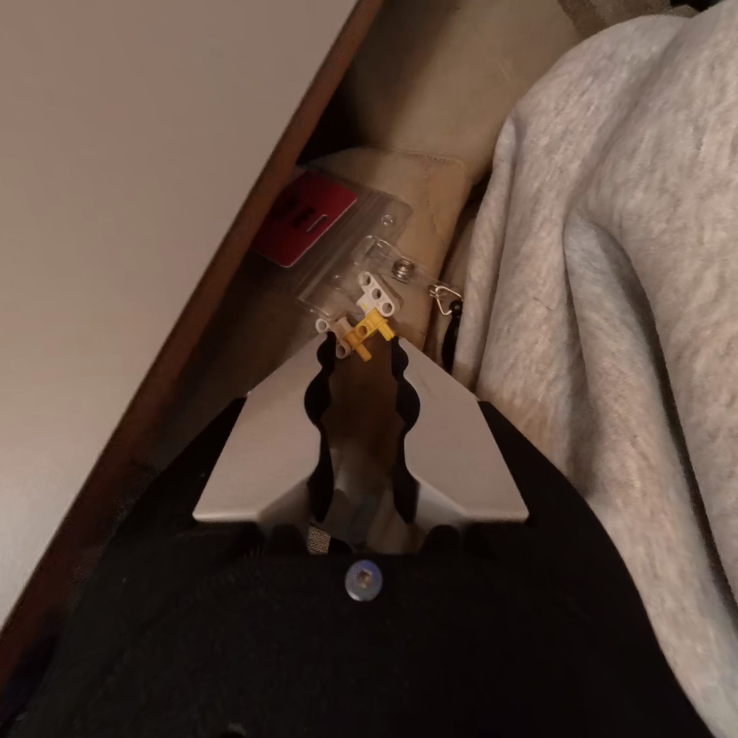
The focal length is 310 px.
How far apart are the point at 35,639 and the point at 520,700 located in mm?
101

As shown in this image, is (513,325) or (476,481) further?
(513,325)

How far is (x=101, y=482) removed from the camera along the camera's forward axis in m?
0.066

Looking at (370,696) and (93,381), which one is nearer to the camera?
(370,696)

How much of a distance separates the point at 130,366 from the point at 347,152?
152 millimetres

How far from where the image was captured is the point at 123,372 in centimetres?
6.2

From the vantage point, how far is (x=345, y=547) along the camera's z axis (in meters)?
0.162

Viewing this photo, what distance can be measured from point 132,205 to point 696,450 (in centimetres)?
13.6

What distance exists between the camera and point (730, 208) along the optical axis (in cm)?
6.8

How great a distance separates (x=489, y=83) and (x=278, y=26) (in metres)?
0.159

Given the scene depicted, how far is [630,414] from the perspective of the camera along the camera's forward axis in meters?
0.082

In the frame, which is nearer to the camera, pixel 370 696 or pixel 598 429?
pixel 370 696

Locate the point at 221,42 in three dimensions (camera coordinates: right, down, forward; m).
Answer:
(-0.031, -0.068, 0.064)

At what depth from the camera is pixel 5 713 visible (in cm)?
8.6

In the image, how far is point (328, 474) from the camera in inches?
3.07

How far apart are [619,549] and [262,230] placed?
17.1cm

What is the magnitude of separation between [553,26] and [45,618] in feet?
1.093

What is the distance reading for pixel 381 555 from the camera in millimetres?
53

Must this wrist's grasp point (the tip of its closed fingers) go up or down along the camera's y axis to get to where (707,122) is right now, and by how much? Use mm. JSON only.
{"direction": "up", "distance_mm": 45}

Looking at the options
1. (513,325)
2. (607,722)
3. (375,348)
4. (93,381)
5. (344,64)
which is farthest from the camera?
(375,348)

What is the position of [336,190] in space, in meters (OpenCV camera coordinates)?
(-0.016, -0.086, 0.149)

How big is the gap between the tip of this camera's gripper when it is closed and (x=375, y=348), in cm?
1.0

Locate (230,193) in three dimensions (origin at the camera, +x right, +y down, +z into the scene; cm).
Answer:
(-3.0, -3.8, 6.7)

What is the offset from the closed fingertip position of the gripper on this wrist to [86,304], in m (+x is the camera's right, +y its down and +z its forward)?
(-0.054, 0.002, -0.094)

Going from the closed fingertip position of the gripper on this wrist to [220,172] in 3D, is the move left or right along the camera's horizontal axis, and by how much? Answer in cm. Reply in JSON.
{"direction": "left", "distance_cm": 3.2}

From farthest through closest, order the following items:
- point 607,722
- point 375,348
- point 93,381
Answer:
point 375,348 → point 93,381 → point 607,722

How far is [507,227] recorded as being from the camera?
0.398 feet
